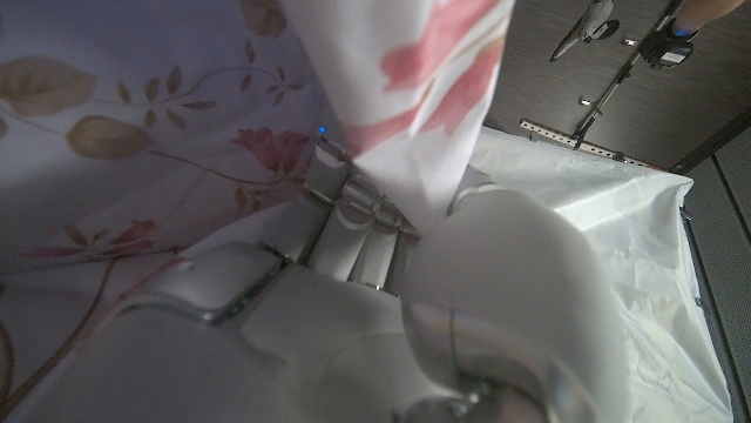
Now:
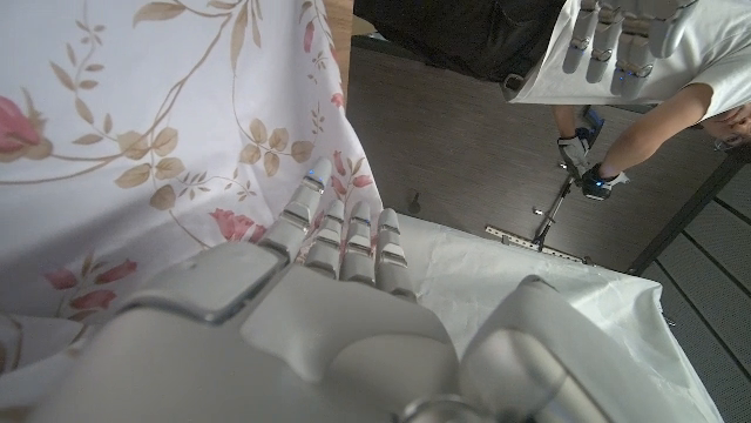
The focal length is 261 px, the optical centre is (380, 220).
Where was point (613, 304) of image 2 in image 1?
[630, 199]
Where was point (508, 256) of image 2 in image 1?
[532, 153]
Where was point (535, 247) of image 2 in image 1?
[573, 142]
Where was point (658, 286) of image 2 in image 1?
[689, 182]
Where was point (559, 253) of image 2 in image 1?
[598, 149]
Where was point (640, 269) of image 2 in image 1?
[689, 166]
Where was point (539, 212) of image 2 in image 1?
[586, 102]
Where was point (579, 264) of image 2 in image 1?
[606, 161]
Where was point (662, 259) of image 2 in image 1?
[720, 154]
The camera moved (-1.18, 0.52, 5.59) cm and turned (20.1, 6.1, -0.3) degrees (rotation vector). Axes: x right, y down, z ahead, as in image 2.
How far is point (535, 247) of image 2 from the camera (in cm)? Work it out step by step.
Same point in image 1: (573, 142)
Lens distortion: small
Corrected for the turn = (573, 142) rotated by (-20.1, -6.1, 0.3) degrees = (527, 239)
Parallax in x = 527 - 535 = -8 px, too small to triangulate
Estimated depth ≈ 174.9 cm
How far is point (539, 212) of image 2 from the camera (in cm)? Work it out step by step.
Same point in image 1: (586, 102)
Lens distortion: small, but non-square pixels can throw off triangulation
Estimated depth ≈ 166.2 cm
